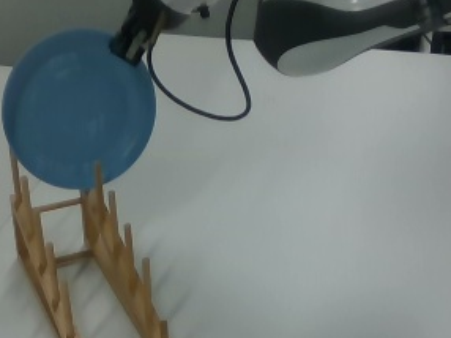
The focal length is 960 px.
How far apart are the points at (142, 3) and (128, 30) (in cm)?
8.1
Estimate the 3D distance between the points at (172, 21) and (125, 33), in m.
0.098
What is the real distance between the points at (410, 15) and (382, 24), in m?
0.026
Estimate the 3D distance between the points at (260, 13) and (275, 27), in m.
0.035
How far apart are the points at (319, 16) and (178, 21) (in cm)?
19.2
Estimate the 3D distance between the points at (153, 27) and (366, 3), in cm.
25.7
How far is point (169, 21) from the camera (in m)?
1.045
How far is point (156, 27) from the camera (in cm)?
106.2
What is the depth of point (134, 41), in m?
1.085
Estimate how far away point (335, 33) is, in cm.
90.2
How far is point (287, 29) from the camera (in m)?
0.908
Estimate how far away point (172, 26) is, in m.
1.057
